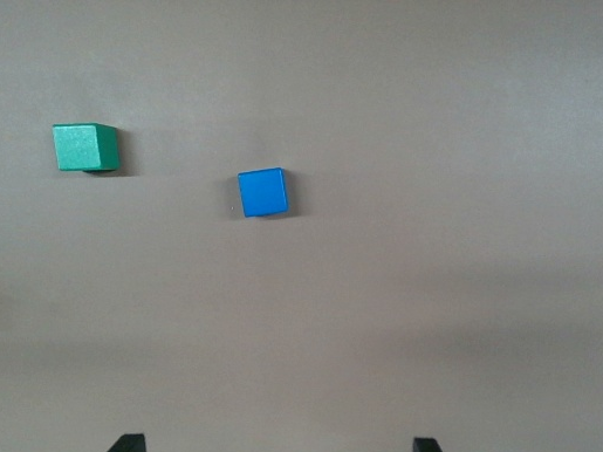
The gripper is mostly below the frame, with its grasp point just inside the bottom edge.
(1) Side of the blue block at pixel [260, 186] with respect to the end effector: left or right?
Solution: Left
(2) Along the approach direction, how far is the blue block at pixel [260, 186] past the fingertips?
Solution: 357 mm
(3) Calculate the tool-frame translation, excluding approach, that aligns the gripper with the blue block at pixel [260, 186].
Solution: Left 46 mm / up 126 mm
